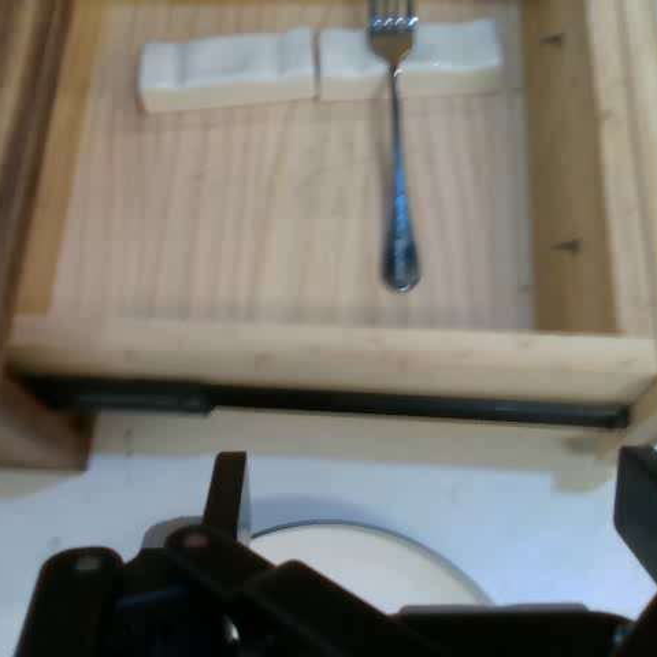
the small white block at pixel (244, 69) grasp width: 42 millimeters
